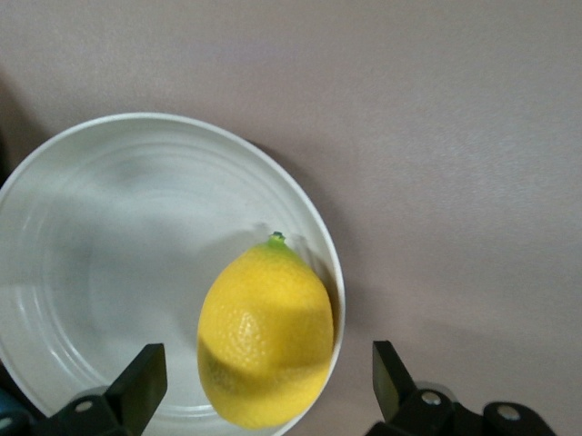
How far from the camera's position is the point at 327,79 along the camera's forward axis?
0.186 m

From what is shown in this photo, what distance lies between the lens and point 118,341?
0.696 feet

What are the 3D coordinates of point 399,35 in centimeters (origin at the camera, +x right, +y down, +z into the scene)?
(5.5, -9.5, 18.0)

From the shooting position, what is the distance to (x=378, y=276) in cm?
20.3

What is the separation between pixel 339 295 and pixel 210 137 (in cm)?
10.2

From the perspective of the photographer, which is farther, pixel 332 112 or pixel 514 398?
pixel 514 398

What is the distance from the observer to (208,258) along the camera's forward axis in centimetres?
20.1

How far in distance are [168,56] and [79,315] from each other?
0.159m

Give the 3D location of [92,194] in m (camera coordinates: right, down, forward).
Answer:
(-0.111, -0.014, 0.194)

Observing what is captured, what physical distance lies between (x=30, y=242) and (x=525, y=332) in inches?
11.24

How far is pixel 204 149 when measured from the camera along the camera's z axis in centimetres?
18.2

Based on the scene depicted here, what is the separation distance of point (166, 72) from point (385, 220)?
0.476ft

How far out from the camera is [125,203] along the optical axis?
0.197 m

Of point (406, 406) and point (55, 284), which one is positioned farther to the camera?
point (55, 284)

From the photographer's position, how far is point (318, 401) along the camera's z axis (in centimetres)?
21.9

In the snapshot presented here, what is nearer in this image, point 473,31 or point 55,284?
point 473,31

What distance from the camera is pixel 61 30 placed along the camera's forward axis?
0.626 ft

